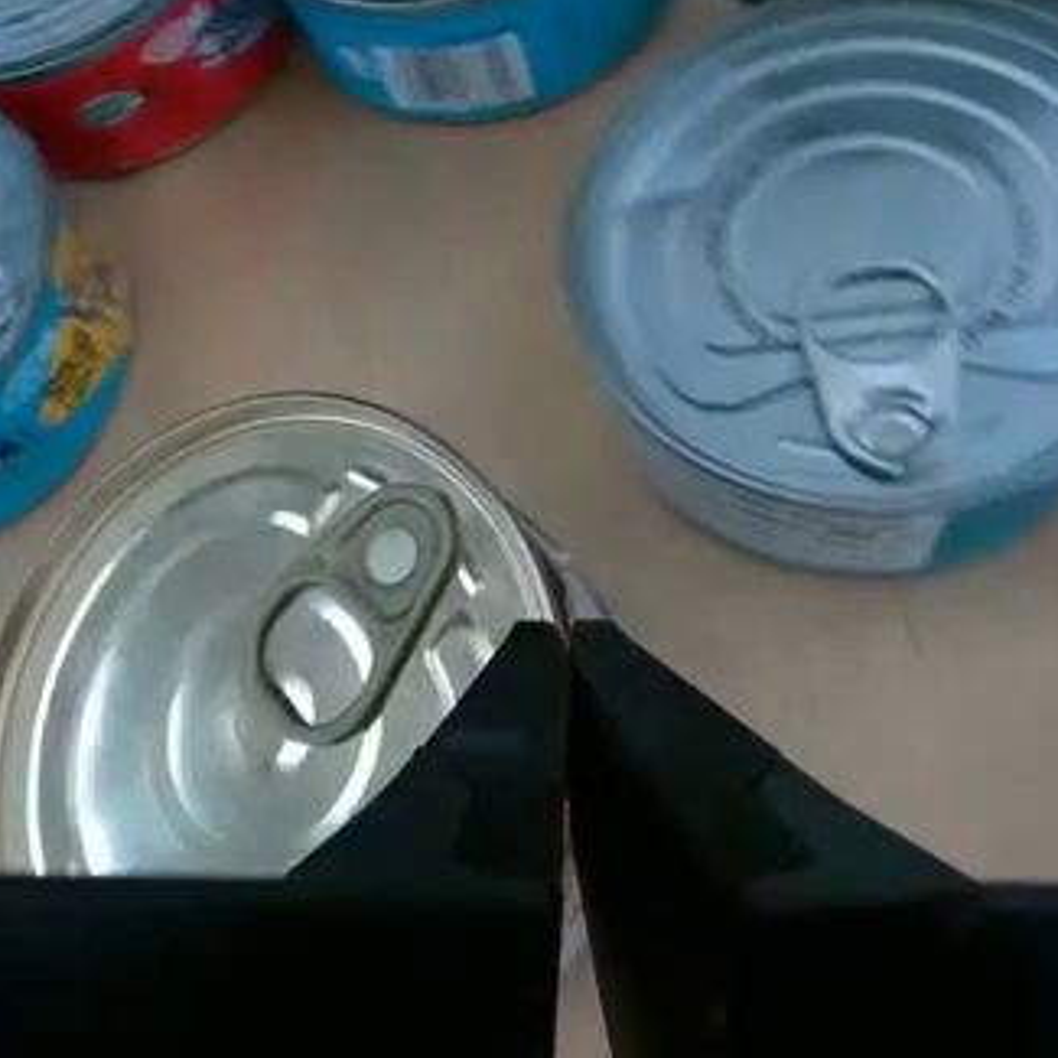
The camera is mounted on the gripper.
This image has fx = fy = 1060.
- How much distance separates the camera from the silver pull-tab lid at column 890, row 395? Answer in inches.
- 5.5 inches
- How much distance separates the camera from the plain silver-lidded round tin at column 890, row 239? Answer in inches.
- 5.8 inches
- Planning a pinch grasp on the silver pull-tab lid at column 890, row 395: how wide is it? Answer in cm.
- 1.9 centimetres
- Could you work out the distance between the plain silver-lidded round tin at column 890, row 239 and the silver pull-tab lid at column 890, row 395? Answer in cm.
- 2.5 centimetres
